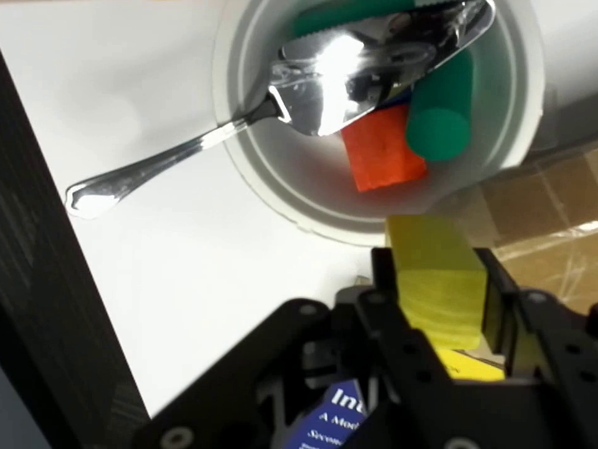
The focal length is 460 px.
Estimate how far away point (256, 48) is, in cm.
22.7
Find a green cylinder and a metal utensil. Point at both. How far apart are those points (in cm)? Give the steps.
Green cylinder: pixel (439, 116), depth ≈ 20.3 cm
Metal utensil: pixel (342, 69), depth ≈ 21.5 cm
Gap across the image ≈ 5.0 cm
Depth gap = 21.5 - 20.3 = 1.2 cm
Straight-line distance = √(gap across the image² + depth gap²) = √(5.0² + 1.2²) = 5.1 cm
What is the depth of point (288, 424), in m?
0.11
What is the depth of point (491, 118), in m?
0.23
